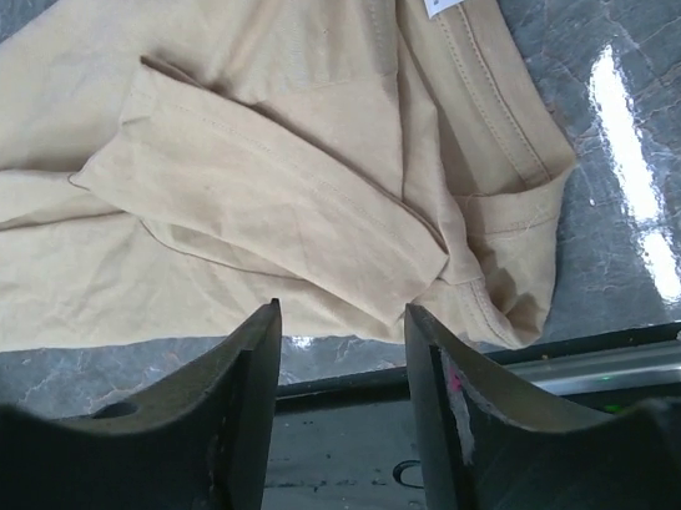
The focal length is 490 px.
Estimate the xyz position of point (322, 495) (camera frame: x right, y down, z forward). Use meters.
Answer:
(-0.013, 0.176, 0.360)

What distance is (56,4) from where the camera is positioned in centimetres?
26.6

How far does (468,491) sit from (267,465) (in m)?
0.329

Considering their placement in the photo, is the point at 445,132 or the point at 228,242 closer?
the point at 445,132

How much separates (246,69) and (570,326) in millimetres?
200

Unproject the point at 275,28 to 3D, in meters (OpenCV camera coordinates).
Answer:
(-0.030, -0.103, 0.218)

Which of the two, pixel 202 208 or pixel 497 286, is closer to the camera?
pixel 497 286

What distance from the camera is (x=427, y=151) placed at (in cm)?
22.3

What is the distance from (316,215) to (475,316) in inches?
3.71

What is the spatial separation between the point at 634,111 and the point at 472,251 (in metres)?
0.087

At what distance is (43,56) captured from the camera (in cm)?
28.3

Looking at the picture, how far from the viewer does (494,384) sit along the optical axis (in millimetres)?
83

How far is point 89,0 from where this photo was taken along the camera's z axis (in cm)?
25.1

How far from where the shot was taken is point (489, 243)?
22.0 centimetres

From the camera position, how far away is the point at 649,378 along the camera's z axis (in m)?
0.233

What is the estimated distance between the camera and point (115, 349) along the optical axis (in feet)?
1.271

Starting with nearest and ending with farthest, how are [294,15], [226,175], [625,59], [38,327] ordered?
1. [625,59]
2. [294,15]
3. [226,175]
4. [38,327]

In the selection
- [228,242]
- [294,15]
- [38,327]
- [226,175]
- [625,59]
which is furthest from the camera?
[38,327]

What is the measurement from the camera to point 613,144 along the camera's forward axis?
0.199 metres

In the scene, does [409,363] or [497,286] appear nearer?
[409,363]

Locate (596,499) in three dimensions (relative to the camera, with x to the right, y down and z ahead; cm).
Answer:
(2.3, 2.2, 4.3)

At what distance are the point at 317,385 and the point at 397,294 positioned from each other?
11.1 cm

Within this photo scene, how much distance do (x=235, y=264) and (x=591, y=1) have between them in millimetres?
219
